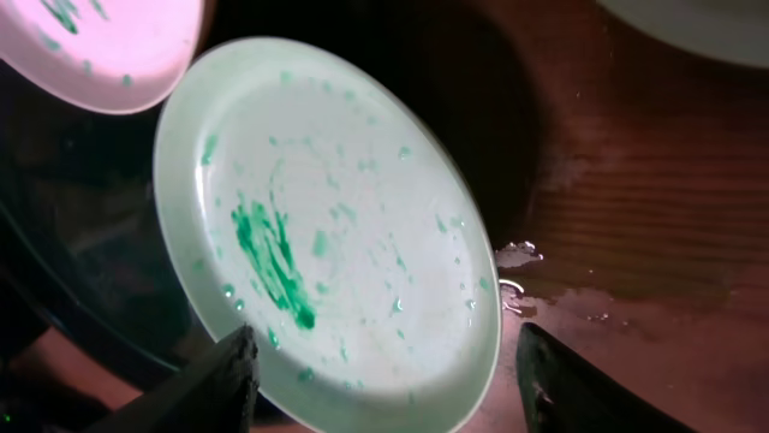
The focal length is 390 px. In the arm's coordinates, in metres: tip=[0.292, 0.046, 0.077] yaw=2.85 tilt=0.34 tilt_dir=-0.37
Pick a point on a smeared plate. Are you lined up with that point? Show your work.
Smeared plate: pixel (102, 49)
Spot straight below the gripper: (450, 218)
Gap right in the picture ≈ -0.187 m
Gap up in the picture ≈ 0.068 m
Picture right, in the arm's axes = (cos(yaw), sin(yaw)) = (cos(2.85), sin(2.85)) = (-0.958, 0.287)
Picture up, in the arm's axes = (-sin(yaw), cos(yaw)) = (-0.287, -0.958)
Move = gap right * picture right + gap up * picture up = -0.187 * (-0.958, 0.287) + 0.068 * (-0.287, -0.958) = (0.160, -0.119) m
Target = tip + move = (0.292, 0.046) + (0.160, -0.119) = (0.452, -0.073) m
Distance to move = sqrt(0.160^2 + (-0.119)^2) = 0.199 m
Lined up (within 0.02 m)? 0.199 >= 0.02, so no
